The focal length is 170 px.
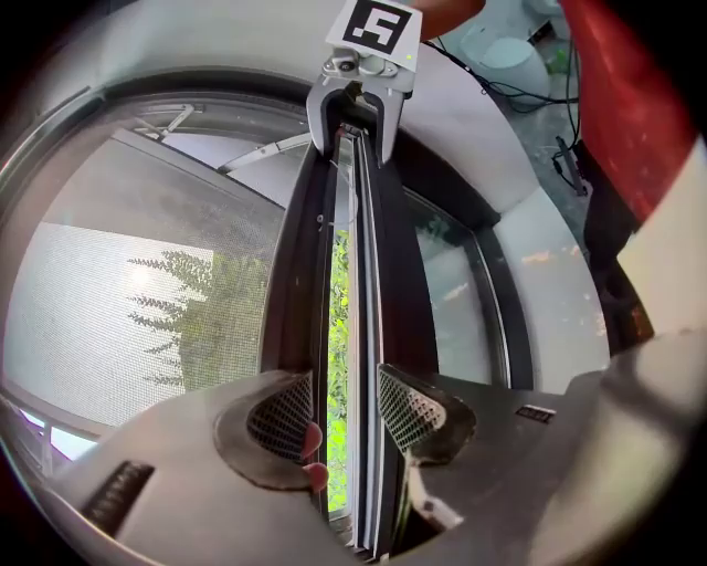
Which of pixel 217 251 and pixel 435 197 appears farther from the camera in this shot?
pixel 435 197

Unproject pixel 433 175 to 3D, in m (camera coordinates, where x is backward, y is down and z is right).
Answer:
(-0.442, -0.340, 0.257)

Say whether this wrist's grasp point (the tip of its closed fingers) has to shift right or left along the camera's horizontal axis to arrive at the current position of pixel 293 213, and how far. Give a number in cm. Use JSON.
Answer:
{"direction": "left", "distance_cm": 5.4}

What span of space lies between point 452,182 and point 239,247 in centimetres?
68.3

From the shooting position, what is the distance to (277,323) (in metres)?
0.099

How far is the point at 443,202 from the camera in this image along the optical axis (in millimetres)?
534

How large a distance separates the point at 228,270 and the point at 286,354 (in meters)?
0.389

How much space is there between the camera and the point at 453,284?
0.700 meters

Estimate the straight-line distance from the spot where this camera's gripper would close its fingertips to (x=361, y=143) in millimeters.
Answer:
343

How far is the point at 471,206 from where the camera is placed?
1.755 feet

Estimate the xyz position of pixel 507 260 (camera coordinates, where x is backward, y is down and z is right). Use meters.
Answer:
(-0.525, -0.092, 0.625)

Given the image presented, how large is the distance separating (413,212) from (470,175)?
237mm

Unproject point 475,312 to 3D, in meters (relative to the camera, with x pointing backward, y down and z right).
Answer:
(-0.599, 0.121, 0.516)

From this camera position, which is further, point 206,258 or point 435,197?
point 435,197

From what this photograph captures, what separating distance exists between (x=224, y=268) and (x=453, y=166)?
2.339ft

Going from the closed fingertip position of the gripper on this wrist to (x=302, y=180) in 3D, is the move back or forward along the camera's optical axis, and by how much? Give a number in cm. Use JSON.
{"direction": "forward", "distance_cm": 2.8}

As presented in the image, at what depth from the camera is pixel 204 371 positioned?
27.0 cm

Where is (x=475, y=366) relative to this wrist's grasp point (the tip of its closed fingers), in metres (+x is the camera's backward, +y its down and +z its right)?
(-0.430, 0.281, 0.489)

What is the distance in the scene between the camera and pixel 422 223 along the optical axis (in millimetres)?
619

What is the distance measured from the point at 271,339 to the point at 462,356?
2.535 feet

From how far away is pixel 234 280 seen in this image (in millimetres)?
373

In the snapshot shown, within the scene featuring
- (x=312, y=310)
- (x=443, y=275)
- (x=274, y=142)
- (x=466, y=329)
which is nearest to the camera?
(x=312, y=310)

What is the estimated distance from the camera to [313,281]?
11.4 cm

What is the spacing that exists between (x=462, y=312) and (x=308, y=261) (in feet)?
2.455

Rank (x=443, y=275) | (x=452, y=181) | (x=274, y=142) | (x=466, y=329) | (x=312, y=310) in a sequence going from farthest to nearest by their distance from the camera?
(x=443, y=275) > (x=466, y=329) > (x=452, y=181) > (x=274, y=142) > (x=312, y=310)

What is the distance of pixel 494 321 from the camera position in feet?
1.739
